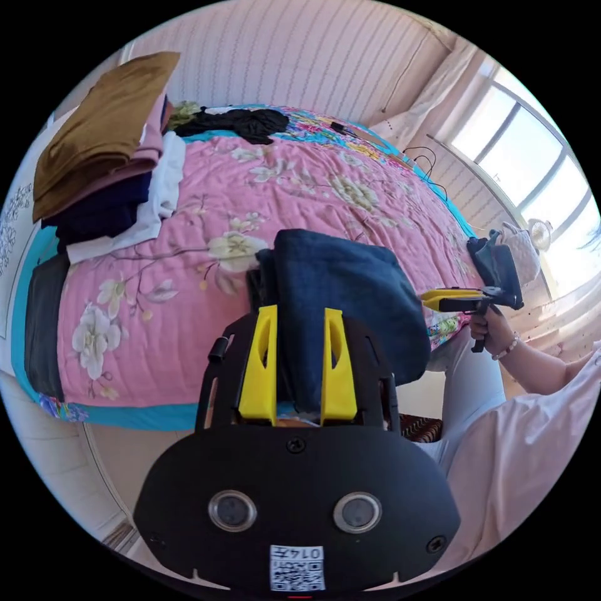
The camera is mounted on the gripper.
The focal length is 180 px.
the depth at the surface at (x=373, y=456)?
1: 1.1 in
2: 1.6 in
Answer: 2: 1.6 in
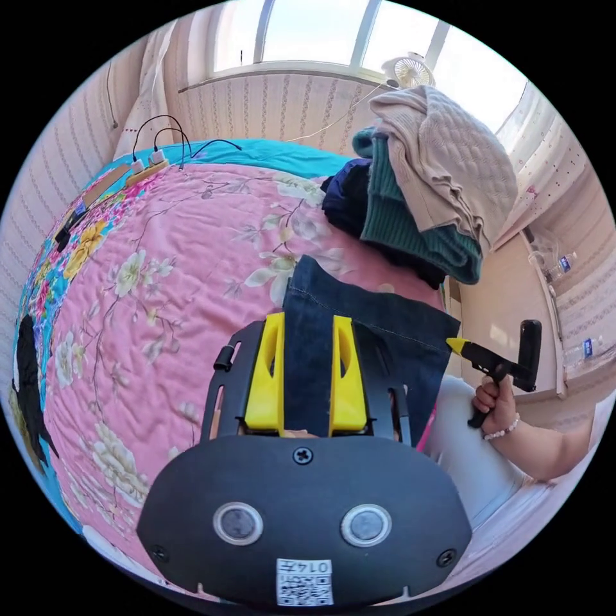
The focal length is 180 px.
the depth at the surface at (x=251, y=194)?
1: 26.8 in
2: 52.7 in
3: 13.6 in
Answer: 3: 13.6 in
